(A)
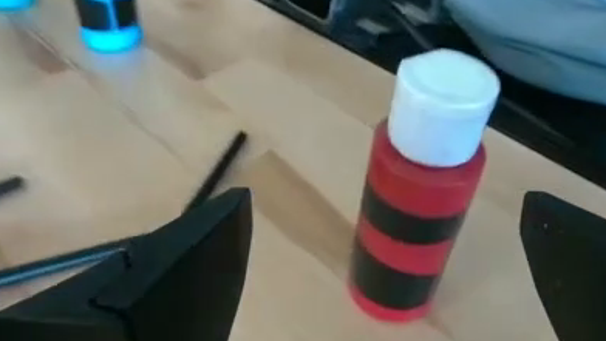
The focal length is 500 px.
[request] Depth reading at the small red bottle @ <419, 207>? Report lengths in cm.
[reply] 14.4 cm
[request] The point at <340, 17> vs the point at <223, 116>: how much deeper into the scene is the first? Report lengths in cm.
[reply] 4.9 cm
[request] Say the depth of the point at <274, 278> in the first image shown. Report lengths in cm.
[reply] 19.8 cm
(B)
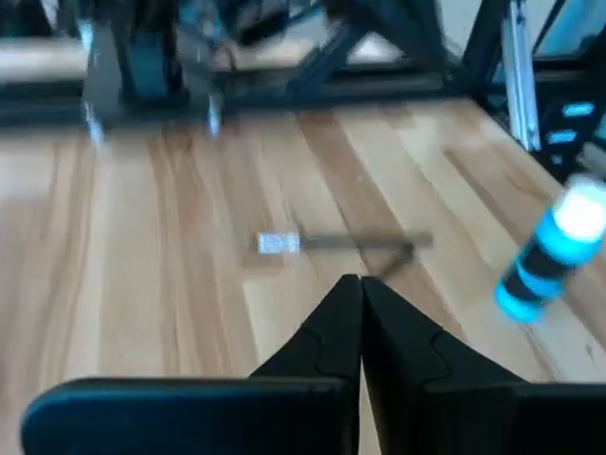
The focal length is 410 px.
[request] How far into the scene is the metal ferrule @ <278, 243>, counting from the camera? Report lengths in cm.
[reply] 30.8 cm
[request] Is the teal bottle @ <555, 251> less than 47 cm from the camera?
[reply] Yes
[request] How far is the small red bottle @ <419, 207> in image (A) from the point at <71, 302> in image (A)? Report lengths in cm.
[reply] 10.0 cm
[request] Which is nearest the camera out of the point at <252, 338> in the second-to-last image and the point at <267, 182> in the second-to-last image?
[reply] The point at <252, 338> in the second-to-last image
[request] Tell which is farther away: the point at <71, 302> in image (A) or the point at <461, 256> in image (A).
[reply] The point at <461, 256> in image (A)
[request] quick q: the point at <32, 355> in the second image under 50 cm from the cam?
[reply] Yes
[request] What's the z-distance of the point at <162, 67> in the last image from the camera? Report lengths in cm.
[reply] 37.4 cm
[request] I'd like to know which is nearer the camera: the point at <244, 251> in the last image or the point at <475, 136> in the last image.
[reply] The point at <244, 251> in the last image
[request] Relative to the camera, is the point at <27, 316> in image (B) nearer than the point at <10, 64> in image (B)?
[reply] Yes
